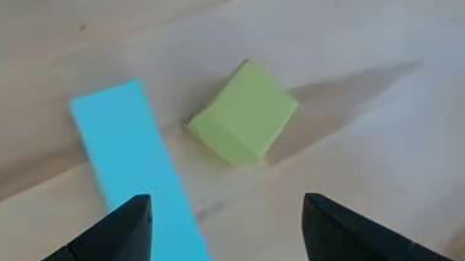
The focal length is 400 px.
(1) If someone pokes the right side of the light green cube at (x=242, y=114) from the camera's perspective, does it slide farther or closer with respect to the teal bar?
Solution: Closer
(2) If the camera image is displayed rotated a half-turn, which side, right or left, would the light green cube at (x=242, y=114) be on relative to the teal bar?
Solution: Left
